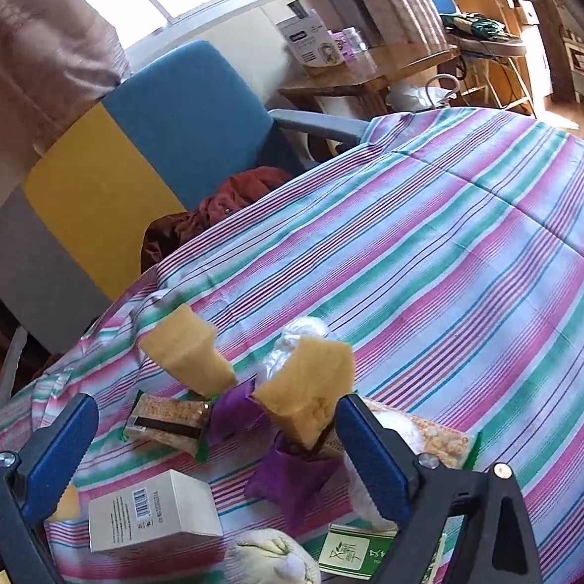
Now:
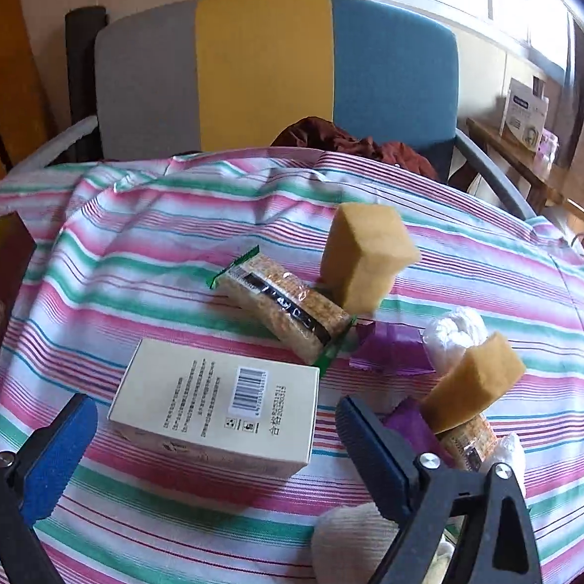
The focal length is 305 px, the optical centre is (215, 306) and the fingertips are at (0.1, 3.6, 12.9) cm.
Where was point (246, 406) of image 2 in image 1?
[143, 513]
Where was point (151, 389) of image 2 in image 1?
[102, 526]
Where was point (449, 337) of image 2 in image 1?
[274, 367]
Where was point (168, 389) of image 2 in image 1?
[108, 523]
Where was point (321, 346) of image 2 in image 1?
[195, 439]
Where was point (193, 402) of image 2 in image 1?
[121, 523]
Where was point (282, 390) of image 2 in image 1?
[156, 494]
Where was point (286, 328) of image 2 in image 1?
[169, 442]
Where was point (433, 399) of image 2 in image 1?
[282, 431]
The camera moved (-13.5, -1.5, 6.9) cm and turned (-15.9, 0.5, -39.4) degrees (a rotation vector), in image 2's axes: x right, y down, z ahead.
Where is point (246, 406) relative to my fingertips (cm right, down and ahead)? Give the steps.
In image 1: (143, 513)
Lens distortion: too large to triangulate
Estimated depth ≈ 13.8 cm
Right of the camera ≈ 1.5 cm
Down from the camera ≈ 4.7 cm
From the fingertips = (right, down, depth) − fingertips = (1.5, 4.7, 13.8) − (0.1, 3.6, 12.9) = (1.4, 1.1, 0.9) cm
Between the fingers? maybe
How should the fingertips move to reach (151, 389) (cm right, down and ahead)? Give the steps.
In image 1: (102, 526)
Lens distortion: too large to triangulate
Estimated depth ≈ 14.6 cm
Right of the camera ≈ -3.2 cm
Down from the camera ≈ 4.1 cm
From the fingertips = (right, down, depth) − fingertips = (-3.2, 4.1, 14.6) − (0.1, 3.6, 12.9) = (-3.3, 0.5, 1.7) cm
Between the fingers? no
